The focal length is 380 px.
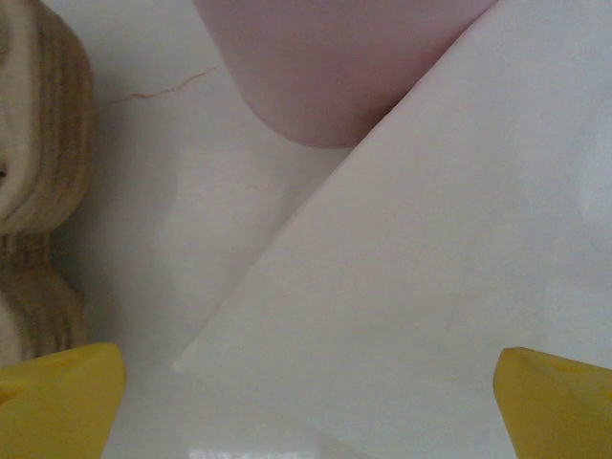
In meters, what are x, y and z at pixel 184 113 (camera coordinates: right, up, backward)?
(-0.064, 0.062, -0.200)

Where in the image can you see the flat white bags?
(430, 267)

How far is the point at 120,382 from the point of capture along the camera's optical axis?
0.093 m

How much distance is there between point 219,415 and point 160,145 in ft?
0.488

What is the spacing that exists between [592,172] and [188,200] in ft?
0.639

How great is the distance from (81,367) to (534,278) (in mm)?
171

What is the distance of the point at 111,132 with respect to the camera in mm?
201

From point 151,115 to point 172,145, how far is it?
0.79 inches

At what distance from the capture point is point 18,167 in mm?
128

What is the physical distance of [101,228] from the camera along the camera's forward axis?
7.93 inches

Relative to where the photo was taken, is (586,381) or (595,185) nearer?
(586,381)

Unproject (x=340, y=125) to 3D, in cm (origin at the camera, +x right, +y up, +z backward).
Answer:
(1.6, 4.6, -16.6)

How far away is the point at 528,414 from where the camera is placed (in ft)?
0.267

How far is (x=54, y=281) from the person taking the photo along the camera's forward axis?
155 millimetres

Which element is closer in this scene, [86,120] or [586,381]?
[586,381]

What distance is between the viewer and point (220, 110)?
0.200 m

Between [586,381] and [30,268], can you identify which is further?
[30,268]

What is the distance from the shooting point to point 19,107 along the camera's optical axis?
0.128m
